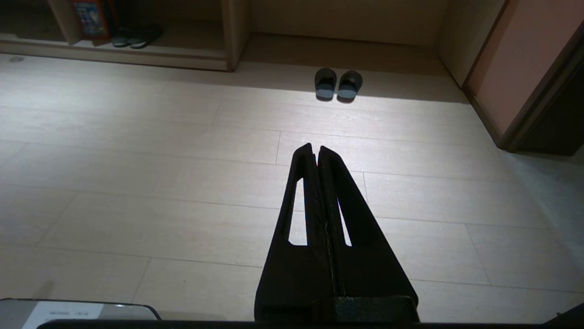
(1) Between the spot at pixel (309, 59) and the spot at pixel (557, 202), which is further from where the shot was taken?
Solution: The spot at pixel (309, 59).
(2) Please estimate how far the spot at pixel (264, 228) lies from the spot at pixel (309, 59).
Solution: 1.11 meters.
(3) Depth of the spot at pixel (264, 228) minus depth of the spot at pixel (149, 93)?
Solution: -0.47 meters.
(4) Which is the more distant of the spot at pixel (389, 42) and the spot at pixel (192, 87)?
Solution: The spot at pixel (389, 42).
